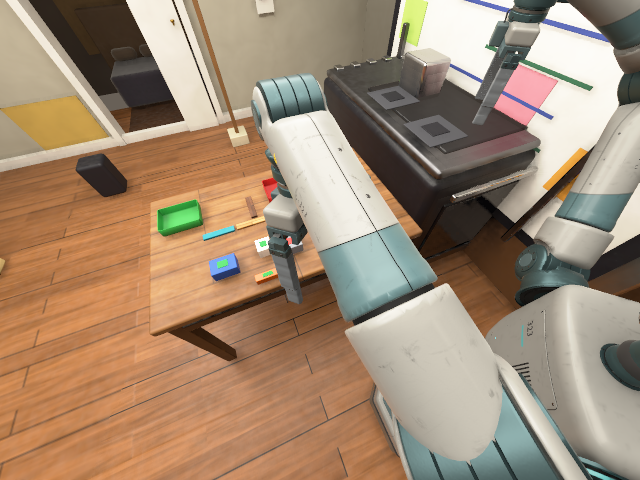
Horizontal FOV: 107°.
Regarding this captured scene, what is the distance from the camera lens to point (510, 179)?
3.826ft

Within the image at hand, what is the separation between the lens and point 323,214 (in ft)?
0.617

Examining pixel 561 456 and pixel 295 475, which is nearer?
pixel 561 456

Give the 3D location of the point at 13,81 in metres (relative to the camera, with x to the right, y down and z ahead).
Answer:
(-2.857, -1.478, 2.221)

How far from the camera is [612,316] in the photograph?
17.02 inches

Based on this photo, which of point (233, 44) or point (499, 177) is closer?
point (499, 177)

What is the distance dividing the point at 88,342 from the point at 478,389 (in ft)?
7.331

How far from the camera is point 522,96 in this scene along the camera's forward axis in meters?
1.160

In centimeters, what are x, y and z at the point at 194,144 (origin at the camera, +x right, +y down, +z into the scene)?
(-150.2, -114.3, 285.1)

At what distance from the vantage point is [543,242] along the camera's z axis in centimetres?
58.9

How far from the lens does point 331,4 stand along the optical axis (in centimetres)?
268.8

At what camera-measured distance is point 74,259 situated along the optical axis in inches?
76.57

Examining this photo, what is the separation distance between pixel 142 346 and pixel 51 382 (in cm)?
51.1

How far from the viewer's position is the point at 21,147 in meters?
2.595

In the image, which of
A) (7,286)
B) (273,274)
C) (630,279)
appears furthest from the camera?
(7,286)

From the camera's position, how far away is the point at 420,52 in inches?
52.40

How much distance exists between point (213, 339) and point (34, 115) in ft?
10.562

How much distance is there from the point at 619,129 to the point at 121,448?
2261 millimetres

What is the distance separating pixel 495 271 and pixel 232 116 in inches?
111.98

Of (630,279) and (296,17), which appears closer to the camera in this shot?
(630,279)

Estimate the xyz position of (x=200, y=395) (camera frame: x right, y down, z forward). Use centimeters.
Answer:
(-69.4, 90.3, 138.3)

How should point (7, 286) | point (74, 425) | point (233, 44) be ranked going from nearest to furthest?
point (74, 425) → point (7, 286) → point (233, 44)

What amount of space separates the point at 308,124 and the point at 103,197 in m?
3.042
